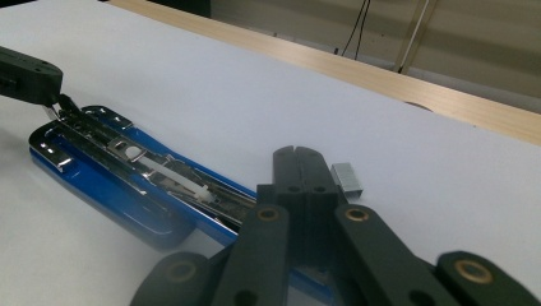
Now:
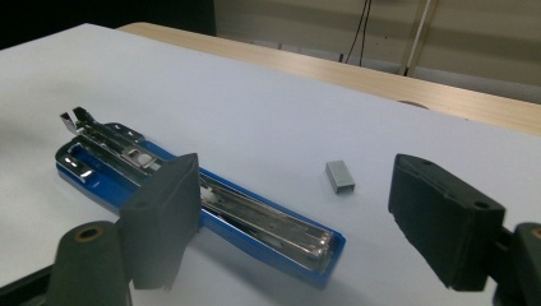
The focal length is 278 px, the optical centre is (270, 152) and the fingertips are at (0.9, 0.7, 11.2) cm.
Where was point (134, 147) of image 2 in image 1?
[122, 138]
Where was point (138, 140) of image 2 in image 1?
[125, 128]
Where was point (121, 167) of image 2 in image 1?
[107, 160]
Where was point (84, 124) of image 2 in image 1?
[69, 113]
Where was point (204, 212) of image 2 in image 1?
[199, 213]
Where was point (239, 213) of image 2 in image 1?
[238, 215]
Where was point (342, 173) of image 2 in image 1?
[348, 177]
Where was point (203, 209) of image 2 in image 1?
[197, 210]
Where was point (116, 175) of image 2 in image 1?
[100, 167]
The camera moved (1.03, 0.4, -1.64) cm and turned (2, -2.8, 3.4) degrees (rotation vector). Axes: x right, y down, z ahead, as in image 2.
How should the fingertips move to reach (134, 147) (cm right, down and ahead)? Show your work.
In image 1: (122, 138)
Lens distortion: small
Without the rotation = (122, 138) rotated by (-2, 2.8, -3.4) degrees = (139, 156)
Parallax in y = 156 - 147 = 9 px, too small to triangulate
Estimated depth ≈ 18.1 cm
Right of the camera = (x - centre x) * depth / focal length = (134 - 270) * 18.1 / 278 = -8.9 cm
Down from the camera = (y - centre y) * depth / focal length = (147 - 152) * 18.1 / 278 = -0.3 cm
Offset = (right, down, depth) - fingertips = (-8.9, -0.3, 18.1) - (0.9, 0.7, 11.2) = (-9.8, -1.0, 6.9) cm
Between the fingers? no
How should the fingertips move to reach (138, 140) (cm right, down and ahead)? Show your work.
In image 1: (125, 128)
Lens distortion: small
Without the rotation = (125, 128) rotated by (-2, 2.8, -3.4) degrees = (141, 146)
Parallax in y = 146 - 140 = 6 px, too small to triangulate
Estimated depth ≈ 21.1 cm
Right of the camera = (x - centre x) * depth / focal length = (138 - 270) * 21.1 / 278 = -10.0 cm
Down from the camera = (y - centre y) * depth / focal length = (140 - 152) * 21.1 / 278 = -0.9 cm
Offset = (right, down, depth) - fingertips = (-10.0, -0.9, 21.1) - (0.9, 0.7, 11.2) = (-10.9, -1.6, 9.9) cm
Between the fingers? no
